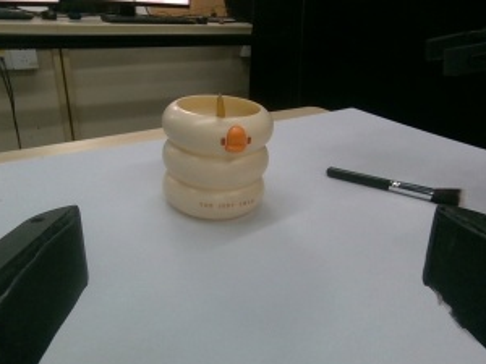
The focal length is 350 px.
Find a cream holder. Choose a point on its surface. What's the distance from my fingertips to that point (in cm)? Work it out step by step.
Where the fingertips would meet: at (249, 217), depth ≈ 11.4 cm
Cream holder: at (216, 156), depth ≈ 29.8 cm
Forward = object depth - fingertip depth = 29.8 - 11.4 = 18.4 cm
Right of the fingertips ≈ -1.2 cm
Down from the fingertips ≈ -4.0 cm
Total distance = √(forward² + right² + down²) = √(18.4² + (-1.2)² + (-4.0)²) = 18.9 cm
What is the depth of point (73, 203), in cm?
34.6
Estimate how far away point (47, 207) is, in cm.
33.6
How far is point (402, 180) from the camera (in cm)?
44.0
